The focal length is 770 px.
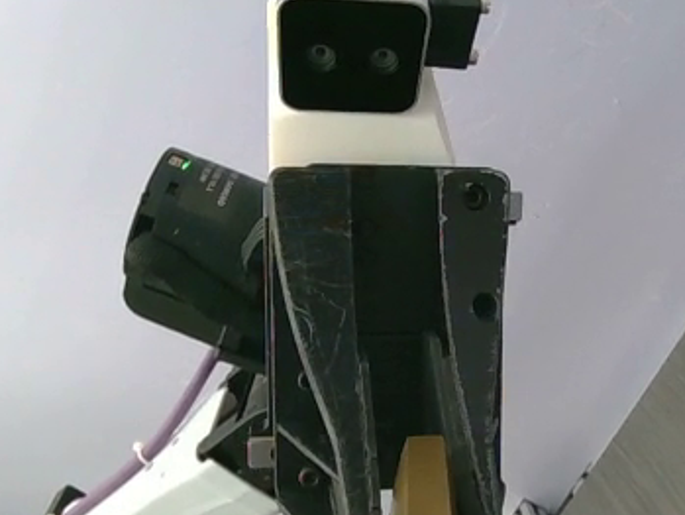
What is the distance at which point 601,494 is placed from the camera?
0.63 meters

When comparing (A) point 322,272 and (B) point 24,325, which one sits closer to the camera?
(A) point 322,272

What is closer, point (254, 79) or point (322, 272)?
point (322, 272)

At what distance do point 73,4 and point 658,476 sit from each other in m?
0.56

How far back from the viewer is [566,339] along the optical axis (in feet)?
2.24

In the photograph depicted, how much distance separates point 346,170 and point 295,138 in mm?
24

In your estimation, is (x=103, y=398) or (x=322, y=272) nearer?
(x=322, y=272)

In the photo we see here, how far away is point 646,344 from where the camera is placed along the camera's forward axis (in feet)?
2.26

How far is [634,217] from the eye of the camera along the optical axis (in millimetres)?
652

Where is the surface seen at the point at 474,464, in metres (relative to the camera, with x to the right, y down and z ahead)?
(0.027, 0.042, 0.153)

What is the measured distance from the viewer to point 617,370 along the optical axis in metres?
0.69

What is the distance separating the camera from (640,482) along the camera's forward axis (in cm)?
58.6

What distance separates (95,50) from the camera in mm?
597

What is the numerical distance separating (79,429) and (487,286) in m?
0.60

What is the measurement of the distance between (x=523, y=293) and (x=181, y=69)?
13.02 inches

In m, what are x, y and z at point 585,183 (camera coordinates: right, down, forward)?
(0.207, -0.063, 0.641)

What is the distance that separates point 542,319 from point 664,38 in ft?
0.83

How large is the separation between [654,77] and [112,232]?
0.46 metres

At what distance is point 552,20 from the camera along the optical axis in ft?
1.98

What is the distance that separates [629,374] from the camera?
2.283 feet

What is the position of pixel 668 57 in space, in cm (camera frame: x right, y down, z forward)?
(26.5, -16.3, 61.5)
